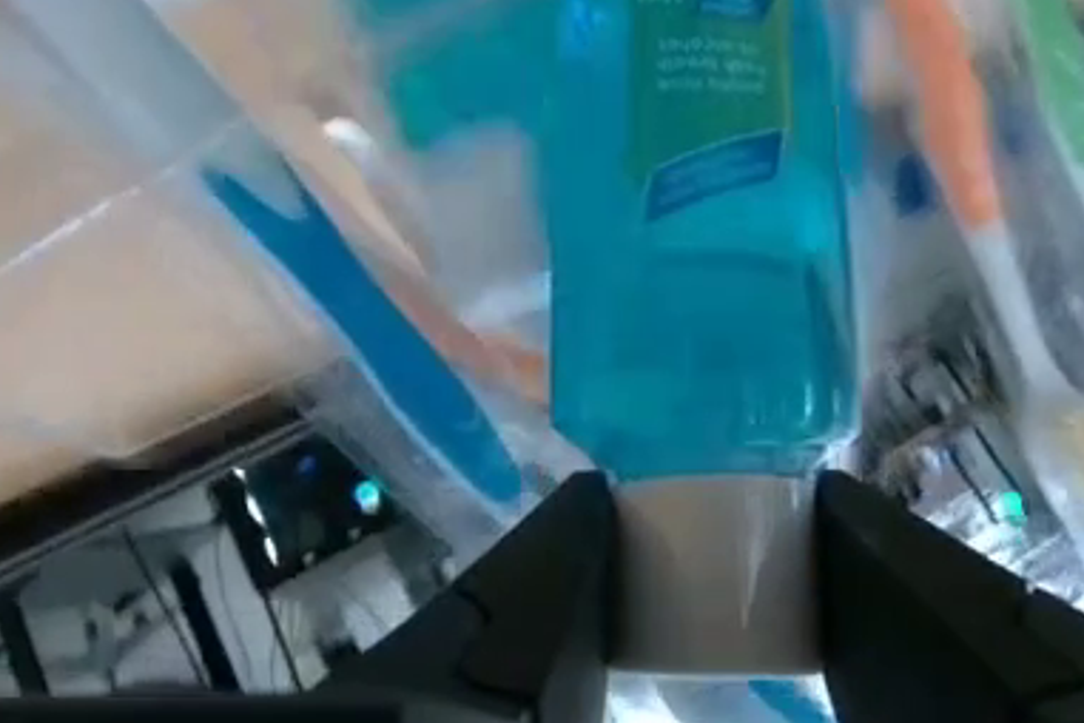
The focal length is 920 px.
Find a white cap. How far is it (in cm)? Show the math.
Location: (715, 530)
Opposite edges: (715, 476), (715, 673)
Span in the image = 673 - 476 = 197 px
True span ≈ 1.9 cm
Depth = focal length * true span / span in the image = 920 * 1.9 / 197 = 8.9 cm
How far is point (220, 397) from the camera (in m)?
0.313
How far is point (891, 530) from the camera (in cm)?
8.6
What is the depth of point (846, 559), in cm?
8.7
